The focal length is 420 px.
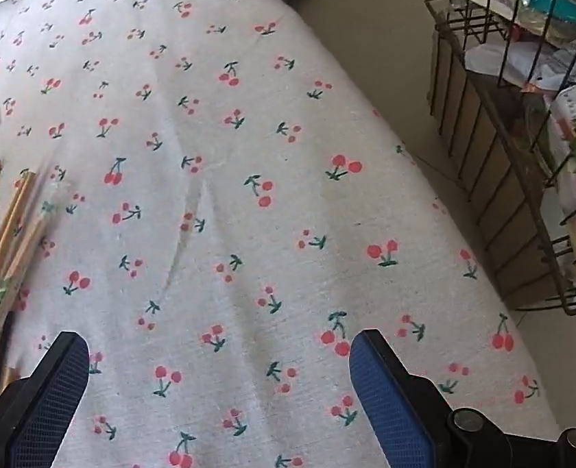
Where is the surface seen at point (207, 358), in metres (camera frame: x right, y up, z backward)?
(-0.035, -0.056, -0.181)

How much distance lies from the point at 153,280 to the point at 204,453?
87mm

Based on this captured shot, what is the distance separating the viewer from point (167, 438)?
171 mm

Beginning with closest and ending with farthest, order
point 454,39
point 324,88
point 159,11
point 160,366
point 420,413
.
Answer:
point 420,413 → point 160,366 → point 324,88 → point 159,11 → point 454,39

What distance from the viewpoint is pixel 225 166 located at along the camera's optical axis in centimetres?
21.0

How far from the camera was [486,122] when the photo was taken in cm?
32.6

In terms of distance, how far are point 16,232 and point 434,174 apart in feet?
1.480

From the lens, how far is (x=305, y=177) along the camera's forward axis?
199 mm

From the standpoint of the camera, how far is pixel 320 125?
20.6cm

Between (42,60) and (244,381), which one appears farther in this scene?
(42,60)

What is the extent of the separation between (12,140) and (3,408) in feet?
0.802

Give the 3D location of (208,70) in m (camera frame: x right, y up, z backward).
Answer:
(-0.045, 0.096, -0.233)

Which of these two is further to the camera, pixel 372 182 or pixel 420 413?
pixel 372 182

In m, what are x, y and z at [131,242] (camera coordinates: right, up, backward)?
(-0.080, -0.005, -0.206)

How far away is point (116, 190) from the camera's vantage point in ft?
0.714

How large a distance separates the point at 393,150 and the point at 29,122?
237mm

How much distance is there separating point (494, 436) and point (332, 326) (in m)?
0.108

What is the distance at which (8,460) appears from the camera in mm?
56

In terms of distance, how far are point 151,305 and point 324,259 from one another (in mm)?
85

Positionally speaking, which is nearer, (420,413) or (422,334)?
(420,413)

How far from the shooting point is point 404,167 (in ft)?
0.640

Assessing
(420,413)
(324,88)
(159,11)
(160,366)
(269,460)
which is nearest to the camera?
(420,413)

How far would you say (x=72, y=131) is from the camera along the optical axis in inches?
9.35
